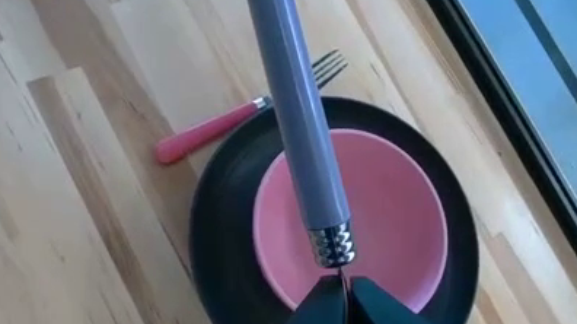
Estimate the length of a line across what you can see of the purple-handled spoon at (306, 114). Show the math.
Actual span ≈ 1.0 cm
Opposite edges: (278, 122), (322, 111)
Apparent span = sqrt((322 - 278)^2 + (122 - 111)^2) = 45 px
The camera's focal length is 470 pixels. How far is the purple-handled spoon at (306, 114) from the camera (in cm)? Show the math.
Distance = focal length * actual span / apparent span = 470 * 1.0 / 45 = 10.4 cm
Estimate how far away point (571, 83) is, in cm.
182.8
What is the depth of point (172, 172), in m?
0.40
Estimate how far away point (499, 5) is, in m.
1.83
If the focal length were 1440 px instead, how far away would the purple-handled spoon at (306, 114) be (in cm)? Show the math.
Distance = focal length * actual span / apparent span = 1440 * 1.0 / 45 = 32.0 cm
